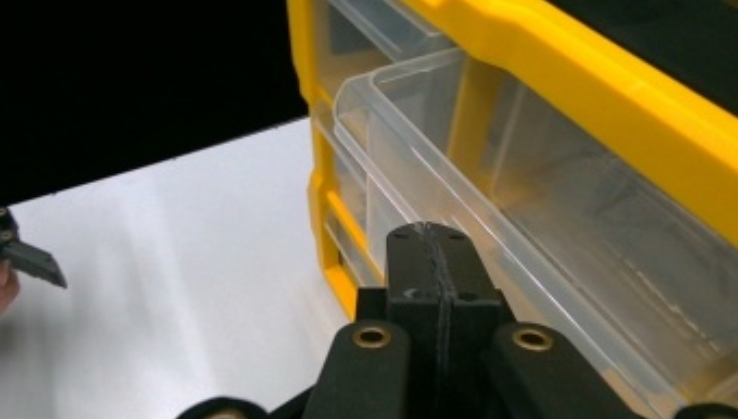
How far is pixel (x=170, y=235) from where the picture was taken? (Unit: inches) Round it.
Around 19 in.
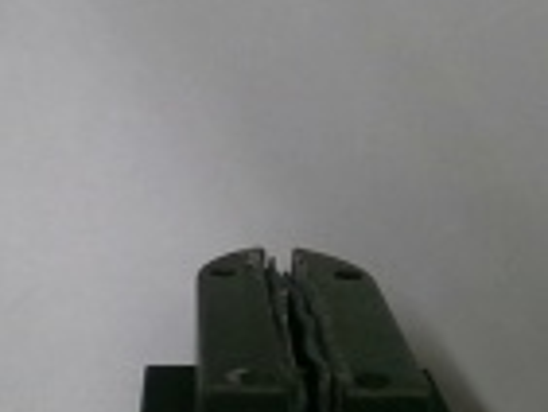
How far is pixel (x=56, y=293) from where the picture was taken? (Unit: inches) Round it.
Around 5 in.
